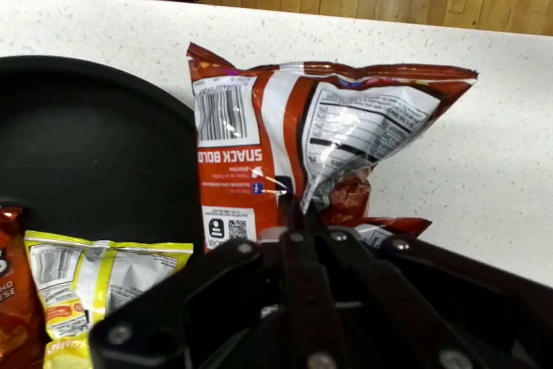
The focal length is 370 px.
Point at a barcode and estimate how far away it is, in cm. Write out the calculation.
Pixel: (53, 258)
Edge pixels: (54, 248), (59, 279)
Apparent size = sqrt((59 - 54)^2 + (279 - 248)^2) = 31 px
Physical size ≈ 2.4 cm
Depth = focal length * physical size / apparent size = 370 * 2.4 / 31 = 28.6 cm
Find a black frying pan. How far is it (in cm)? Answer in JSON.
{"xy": [44, 134], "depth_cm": 28.0}
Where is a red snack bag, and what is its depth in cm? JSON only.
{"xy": [301, 122], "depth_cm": 15.1}
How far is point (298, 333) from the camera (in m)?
0.075
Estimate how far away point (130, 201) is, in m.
0.302
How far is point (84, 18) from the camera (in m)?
0.265
